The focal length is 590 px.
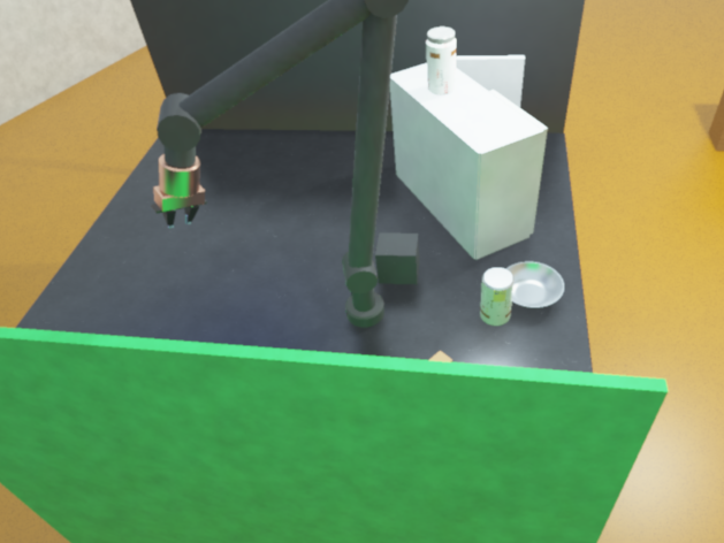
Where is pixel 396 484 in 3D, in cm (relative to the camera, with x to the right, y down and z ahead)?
(6.4, 39.2, 108.3)

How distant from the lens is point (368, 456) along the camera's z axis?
1021 mm

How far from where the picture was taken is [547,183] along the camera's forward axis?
64.18 inches

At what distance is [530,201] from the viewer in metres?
1.40

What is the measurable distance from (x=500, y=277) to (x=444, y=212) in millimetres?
332

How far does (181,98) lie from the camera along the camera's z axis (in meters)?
0.97

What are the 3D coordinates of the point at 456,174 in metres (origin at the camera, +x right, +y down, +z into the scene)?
(0.220, -0.226, 1.366)

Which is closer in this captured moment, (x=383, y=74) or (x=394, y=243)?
(x=383, y=74)

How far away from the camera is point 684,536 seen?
1.61 meters

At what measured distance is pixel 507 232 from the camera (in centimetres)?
143.5

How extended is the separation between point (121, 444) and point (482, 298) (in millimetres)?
786

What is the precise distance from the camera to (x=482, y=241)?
1.41 metres

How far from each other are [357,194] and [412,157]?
51.5 centimetres

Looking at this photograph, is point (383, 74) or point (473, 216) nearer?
point (383, 74)

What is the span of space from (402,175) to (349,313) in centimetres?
54.0

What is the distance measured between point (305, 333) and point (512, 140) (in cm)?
62.0

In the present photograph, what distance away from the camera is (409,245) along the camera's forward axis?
1.37 m

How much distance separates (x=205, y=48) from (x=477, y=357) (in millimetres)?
1351

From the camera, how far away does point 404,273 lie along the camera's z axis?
138.6 centimetres

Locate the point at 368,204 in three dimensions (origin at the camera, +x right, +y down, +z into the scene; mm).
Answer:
(14, -127, 1109)
